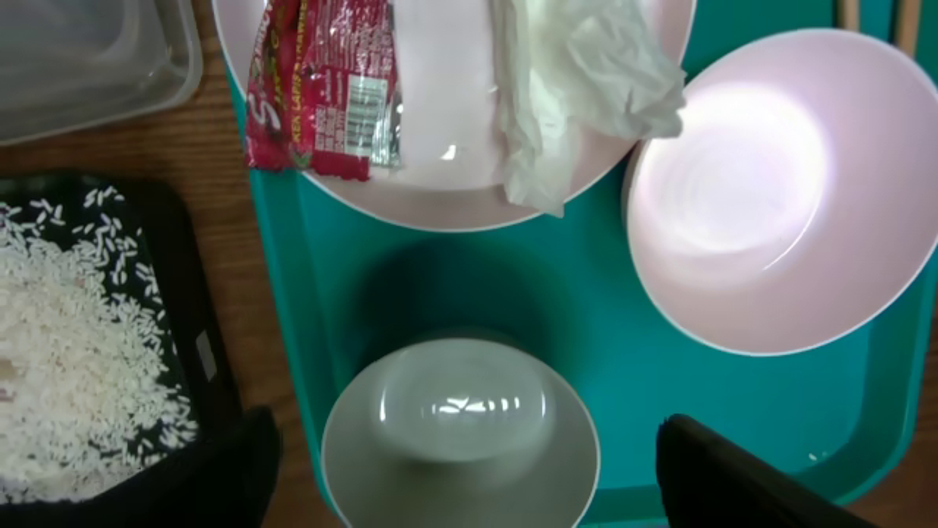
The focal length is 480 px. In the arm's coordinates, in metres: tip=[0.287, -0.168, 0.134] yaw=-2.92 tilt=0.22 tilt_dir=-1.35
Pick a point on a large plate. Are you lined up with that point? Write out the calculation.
Large plate: pixel (438, 132)
Where the gripper would land: (468, 267)
Error right in the picture ≈ -0.014 m
Error up in the picture ≈ 0.063 m
Picture right, in the arm's axes = (cos(yaw), sin(yaw)) = (cos(-2.92), sin(-2.92)) = (-0.976, -0.220)
Picture up, in the arm's axes = (-sin(yaw), cos(yaw)) = (0.220, -0.976)
Move = error right × picture right + error up × picture up = -0.014 × (-0.976, -0.220) + 0.063 × (0.220, -0.976) = (0.028, -0.058) m
New position = tip + move = (0.287, -0.168) + (0.028, -0.058) = (0.315, -0.226) m
Length of the move = √(0.028² + (-0.058)²) = 0.064 m
Lined up (within 0.02 m)? 0.064 ≥ 0.02, so no
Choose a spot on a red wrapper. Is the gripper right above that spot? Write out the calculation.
Red wrapper: pixel (317, 88)
Where the gripper would land: (468, 267)
Error right in the picture ≈ -0.061 m
Error up in the picture ≈ 0.078 m
Picture right, in the arm's axes = (cos(yaw), sin(yaw)) = (cos(-2.92), sin(-2.92)) = (-0.976, -0.220)
Picture up, in the arm's axes = (-sin(yaw), cos(yaw)) = (0.220, -0.976)
Move = error right × picture right + error up × picture up = -0.061 × (-0.976, -0.220) + 0.078 × (0.220, -0.976) = (0.077, -0.063) m
New position = tip + move = (0.287, -0.168) + (0.077, -0.063) = (0.364, -0.231) m
Length of the move = √(0.077² + (-0.063)²) = 0.099 m
Lined up (within 0.02 m)? 0.099 ≥ 0.02, so no
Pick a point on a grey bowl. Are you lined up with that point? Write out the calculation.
Grey bowl: pixel (458, 431)
Where the gripper would land: (468, 267)
Error right in the picture ≈ -0.005 m
Error up in the picture ≈ -0.090 m
Picture right, in the arm's axes = (cos(yaw), sin(yaw)) = (cos(-2.92), sin(-2.92)) = (-0.976, -0.220)
Picture up, in the arm's axes = (-sin(yaw), cos(yaw)) = (0.220, -0.976)
Move = error right × picture right + error up × picture up = -0.005 × (-0.976, -0.220) + (-0.090) × (0.220, -0.976) = (-0.015, 0.089) m
New position = tip + move = (0.287, -0.168) + (-0.015, 0.089) = (0.272, -0.079) m
Length of the move = √((-0.015)² + 0.089²) = 0.090 m
Lined up (within 0.02 m)? 0.090 ≥ 0.02, so no
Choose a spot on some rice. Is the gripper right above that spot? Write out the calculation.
Rice: pixel (74, 345)
Where the gripper would land: (468, 267)
Error right in the picture ≈ -0.199 m
Error up in the picture ≈ -0.042 m
Picture right, in the arm's axes = (cos(yaw), sin(yaw)) = (cos(-2.92), sin(-2.92)) = (-0.976, -0.220)
Picture up, in the arm's axes = (-sin(yaw), cos(yaw)) = (0.220, -0.976)
Move = error right × picture right + error up × picture up = -0.199 × (-0.976, -0.220) + (-0.042) × (0.220, -0.976) = (0.185, 0.085) m
New position = tip + move = (0.287, -0.168) + (0.185, 0.085) = (0.472, -0.083) m
Length of the move = √(0.185² + 0.085²) = 0.204 m
Lined up (within 0.02 m)? 0.204 ≥ 0.02, so no
